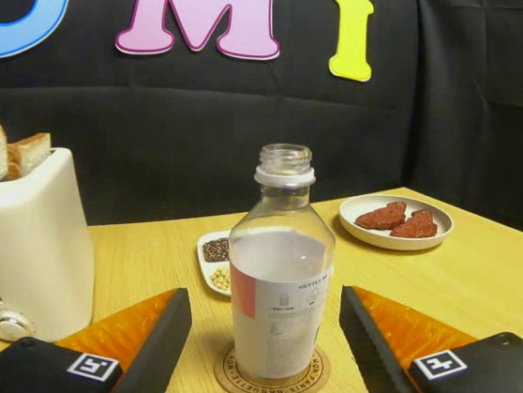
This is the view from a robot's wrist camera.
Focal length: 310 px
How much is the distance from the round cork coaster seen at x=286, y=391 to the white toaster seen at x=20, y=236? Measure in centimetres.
22.5 centimetres

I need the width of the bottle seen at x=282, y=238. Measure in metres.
0.055 metres

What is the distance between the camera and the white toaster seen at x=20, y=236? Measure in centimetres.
14.2 centimetres

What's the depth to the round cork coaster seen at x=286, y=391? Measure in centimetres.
17.2 centimetres

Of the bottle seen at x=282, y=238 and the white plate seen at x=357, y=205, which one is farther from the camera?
the white plate

